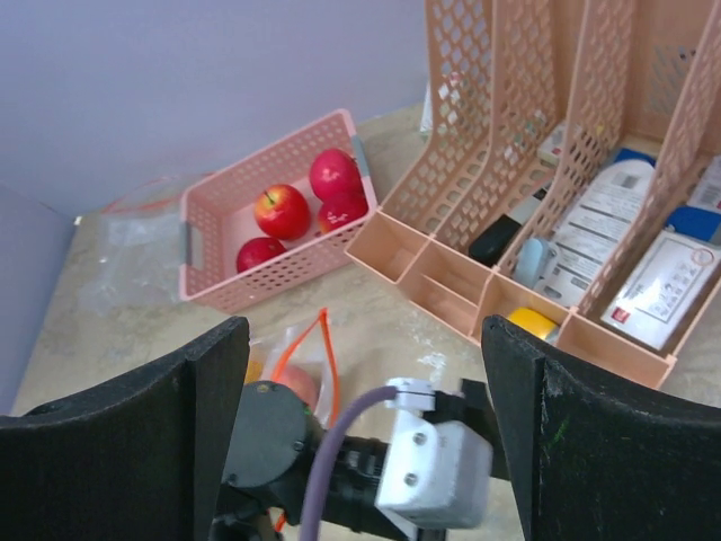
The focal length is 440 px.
### The surface at 19,236 is how far from the camera?
870 millimeters.

### The surface at 453,444 is how far from the camera?
198 millimeters.

### The surface at 415,125 is how far from the camera?
677 millimeters.

### The surface at 142,471 is how far from the camera?
79 millimeters.

### The surface at 124,263 is how far from the camera?
815 millimeters.

### The surface at 452,142 is how far from the camera?
561 millimeters.

### Report the depth value at the surface at 180,513.
94 millimeters.

